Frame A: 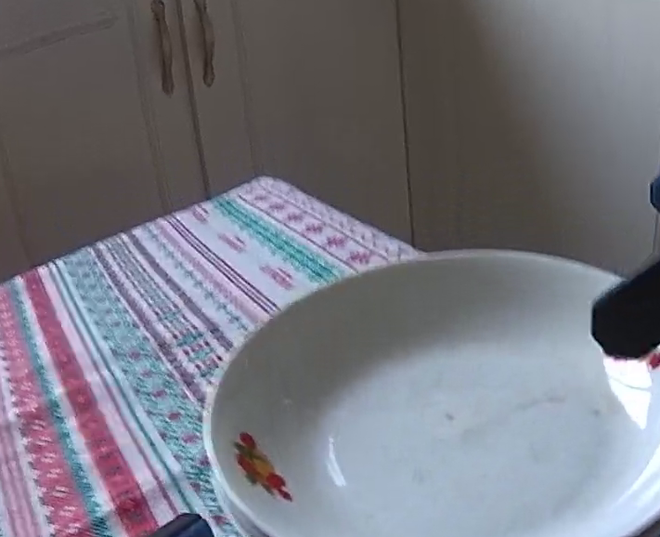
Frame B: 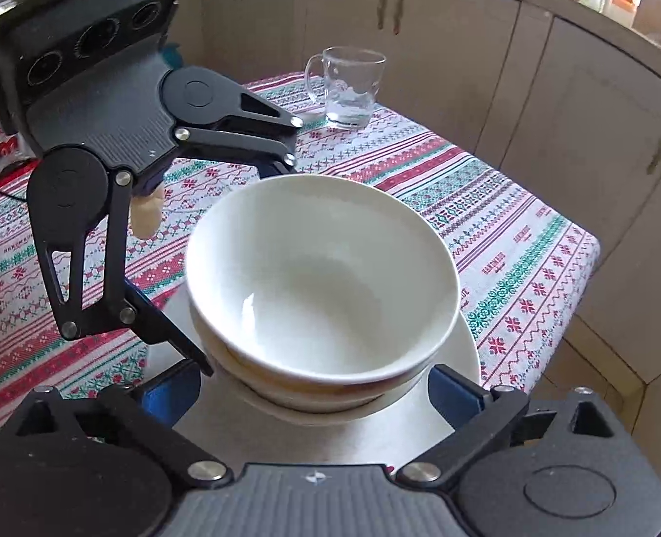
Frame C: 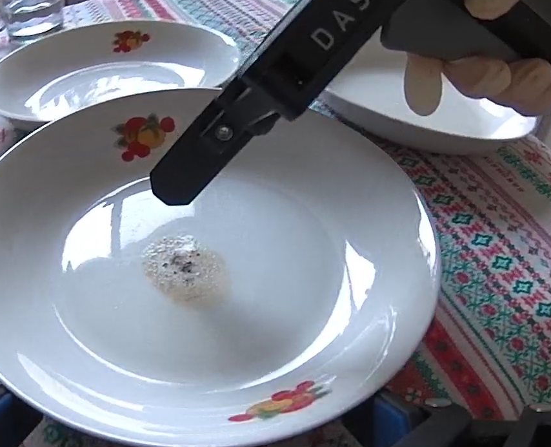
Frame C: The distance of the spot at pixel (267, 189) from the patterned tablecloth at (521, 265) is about 14.2 centimeters.
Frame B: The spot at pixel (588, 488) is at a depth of 4.2 centimeters.
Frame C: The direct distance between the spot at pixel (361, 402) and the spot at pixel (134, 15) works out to 47.5 centimeters.
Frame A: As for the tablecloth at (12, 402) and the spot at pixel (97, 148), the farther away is the spot at pixel (97, 148).
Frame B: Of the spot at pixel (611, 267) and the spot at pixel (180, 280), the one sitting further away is the spot at pixel (611, 267).
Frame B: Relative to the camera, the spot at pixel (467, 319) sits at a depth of 26.3 centimeters.
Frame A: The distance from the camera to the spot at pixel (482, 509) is 21.8 centimeters.
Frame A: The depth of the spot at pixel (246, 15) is 98.4 centimeters.
